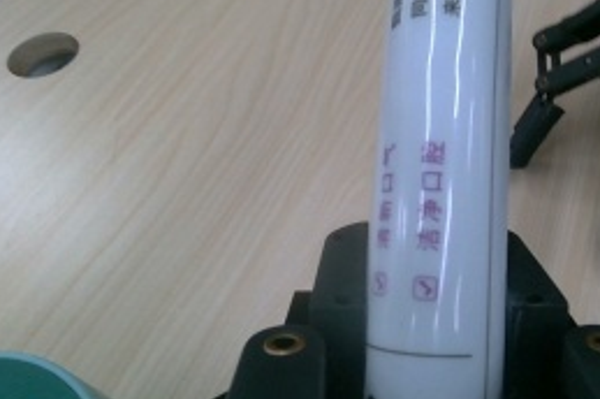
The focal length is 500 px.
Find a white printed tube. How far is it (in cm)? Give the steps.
Location: (436, 263)
Opposite edges: (370, 227), (507, 234)
Apparent size = sqrt((507 - 370)^2 + (234 - 227)^2) = 137 px
True size: about 2.1 cm
Depth = focal length * true size / apparent size = 500 * 2.1 / 137 = 7.7 cm
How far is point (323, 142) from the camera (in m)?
0.309
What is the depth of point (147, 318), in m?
0.250
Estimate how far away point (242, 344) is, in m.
0.242
